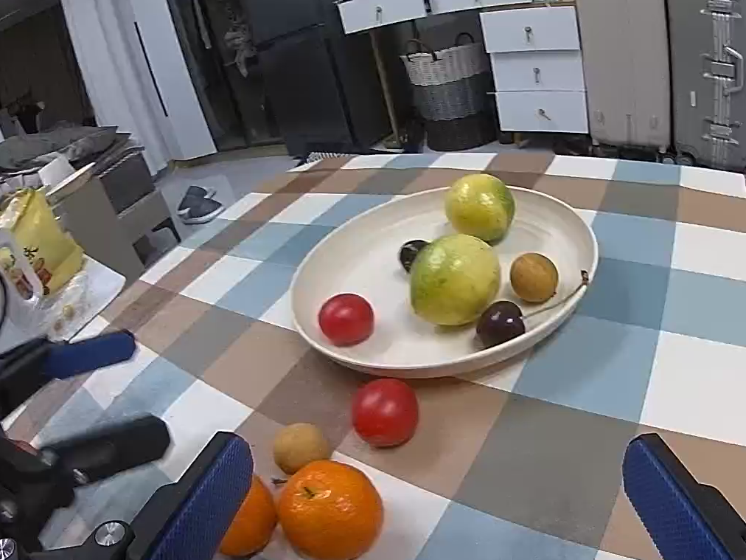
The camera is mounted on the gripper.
(1) If a list named the green-yellow fruit at pixel [455, 277] as the bulky one and the small brown fruit at pixel [533, 273] as the compact one, would the list contain an error?
Solution: no
(2) Suppose the robot's fingers can barely span the small brown fruit at pixel [533, 273]. Would they span the green-yellow fruit at pixel [455, 277]?
Solution: no
(3) Poking the small brown fruit at pixel [533, 273] so it drifts away from the red tomato at pixel [385, 409]: left or right side, as the camera sees it?
Solution: left
(4) Cropping slivers off the image's lower edge, which object is lost sooner, the red tomato at pixel [385, 409] or the small brown fruit at pixel [533, 273]?
Solution: the red tomato
(5) If a robot told to pick up whichever of the small brown fruit at pixel [533, 273] or the red tomato at pixel [385, 409] is on the right grabbed the wrong one, which did it grab?
Solution: the red tomato
